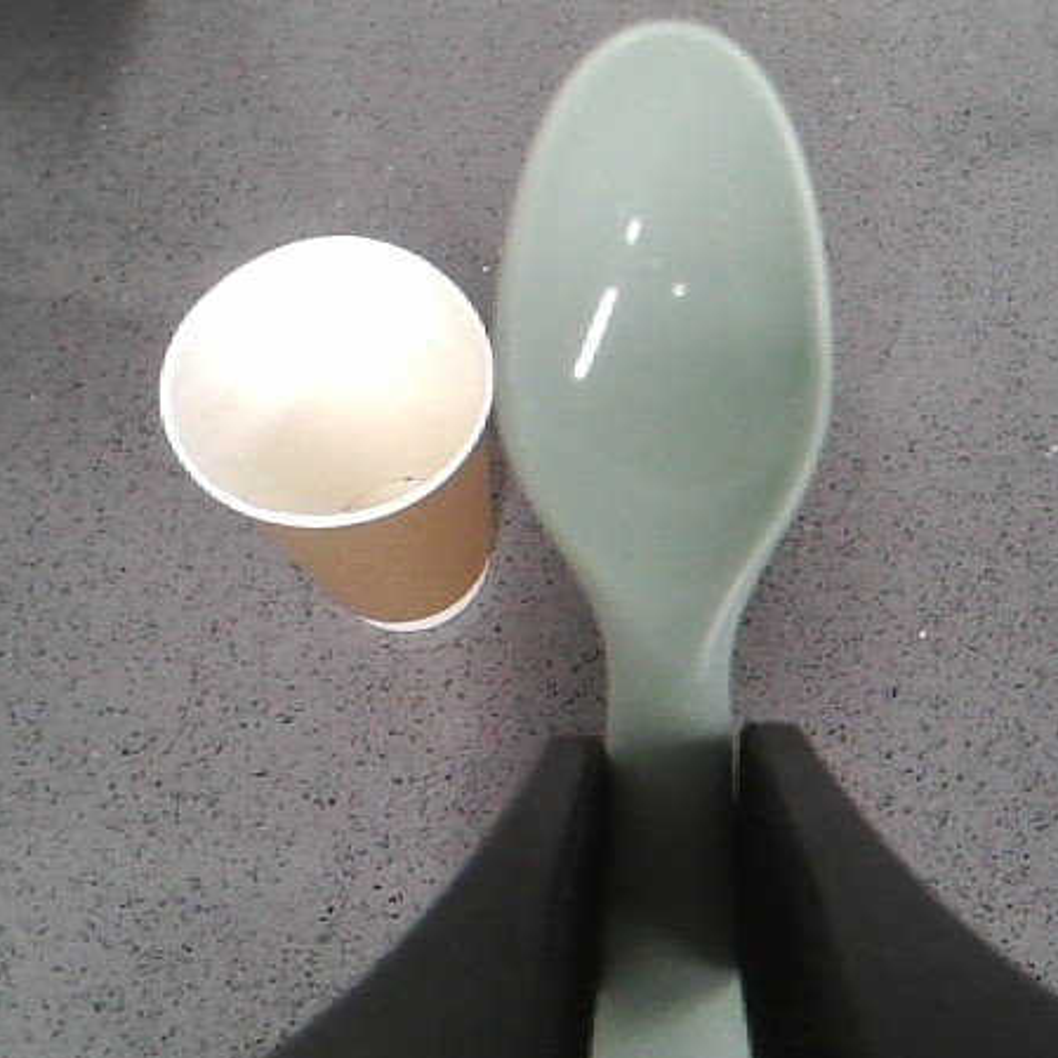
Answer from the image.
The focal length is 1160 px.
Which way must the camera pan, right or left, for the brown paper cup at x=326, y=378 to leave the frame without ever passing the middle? right
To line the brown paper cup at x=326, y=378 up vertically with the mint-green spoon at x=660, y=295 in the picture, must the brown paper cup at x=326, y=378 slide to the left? no
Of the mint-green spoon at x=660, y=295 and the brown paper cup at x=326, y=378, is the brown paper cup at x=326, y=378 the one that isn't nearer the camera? yes
